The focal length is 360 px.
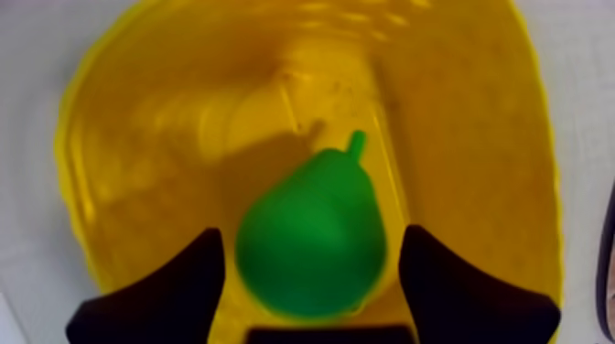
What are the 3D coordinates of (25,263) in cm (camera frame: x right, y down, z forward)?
(-25.2, 8.0, 23.4)

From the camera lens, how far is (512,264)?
14.8 cm

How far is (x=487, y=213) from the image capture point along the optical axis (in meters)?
0.161

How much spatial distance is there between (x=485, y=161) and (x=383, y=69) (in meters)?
0.074

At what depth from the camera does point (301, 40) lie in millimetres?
175

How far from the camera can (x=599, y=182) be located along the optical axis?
219mm

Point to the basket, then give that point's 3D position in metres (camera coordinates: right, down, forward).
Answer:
(476, 137), at (0.080, -0.017, 0.154)

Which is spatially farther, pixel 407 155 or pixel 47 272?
pixel 47 272

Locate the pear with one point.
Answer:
[311, 242]

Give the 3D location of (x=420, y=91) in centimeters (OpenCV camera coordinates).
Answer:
(6.0, -4.3, 17.6)

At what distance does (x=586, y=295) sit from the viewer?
23.6 centimetres

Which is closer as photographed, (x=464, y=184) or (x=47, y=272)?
(x=464, y=184)

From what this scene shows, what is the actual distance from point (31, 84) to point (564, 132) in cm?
41.3

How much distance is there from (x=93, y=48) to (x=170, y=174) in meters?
0.123

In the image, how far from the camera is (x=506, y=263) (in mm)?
152

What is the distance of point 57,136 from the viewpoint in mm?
214

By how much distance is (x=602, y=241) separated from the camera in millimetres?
227

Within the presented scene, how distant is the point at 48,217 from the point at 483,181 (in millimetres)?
303

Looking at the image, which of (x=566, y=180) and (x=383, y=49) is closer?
(x=383, y=49)
